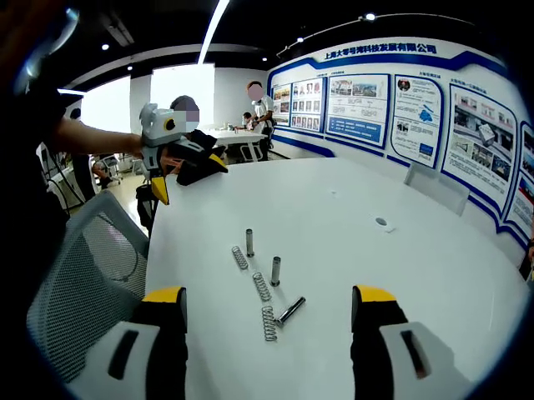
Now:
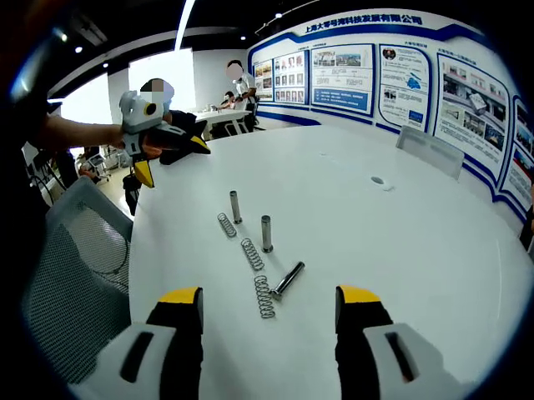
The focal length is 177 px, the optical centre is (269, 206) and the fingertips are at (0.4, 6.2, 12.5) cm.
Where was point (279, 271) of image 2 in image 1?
[283, 303]
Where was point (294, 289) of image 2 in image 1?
[296, 319]
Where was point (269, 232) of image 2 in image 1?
[278, 270]
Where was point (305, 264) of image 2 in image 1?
[306, 299]
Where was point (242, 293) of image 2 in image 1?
[250, 320]
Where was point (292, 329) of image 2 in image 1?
[291, 352]
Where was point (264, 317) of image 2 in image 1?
[267, 340]
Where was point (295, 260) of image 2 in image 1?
[298, 295]
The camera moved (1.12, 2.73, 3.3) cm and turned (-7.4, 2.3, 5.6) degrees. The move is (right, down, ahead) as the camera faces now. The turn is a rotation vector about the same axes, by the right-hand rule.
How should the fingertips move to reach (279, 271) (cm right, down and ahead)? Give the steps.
In image 1: (283, 303)
Lens distortion: too large to triangulate
Estimated depth ≈ 21.8 cm
Right of the camera ≈ 1.2 cm
Down from the camera ≈ 8.4 cm
From the fingertips = (right, down, depth) − fingertips = (1.2, 8.4, 21.8) − (0.4, 6.2, 12.5) = (0.8, 2.2, 9.3) cm
Between the fingers? no
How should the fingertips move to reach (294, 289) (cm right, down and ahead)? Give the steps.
In image 1: (296, 319)
Lens distortion: too large to triangulate
Estimated depth ≈ 19.4 cm
Right of the camera ≈ 3.0 cm
Down from the camera ≈ 10.0 cm
From the fingertips = (right, down, depth) − fingertips = (3.0, 10.0, 19.4) − (0.4, 6.2, 12.5) = (2.6, 3.8, 6.9) cm
Between the fingers? no
